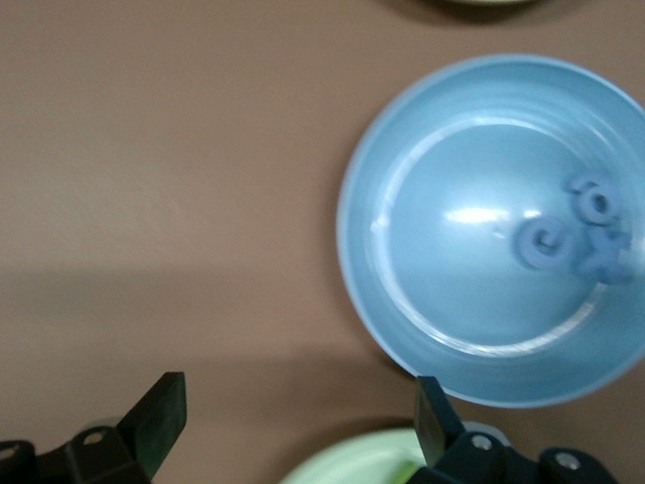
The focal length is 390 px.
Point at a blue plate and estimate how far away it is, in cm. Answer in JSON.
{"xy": [454, 160], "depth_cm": 23.5}
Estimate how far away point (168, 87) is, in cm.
24.0
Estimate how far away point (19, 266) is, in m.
0.240
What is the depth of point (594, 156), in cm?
23.1
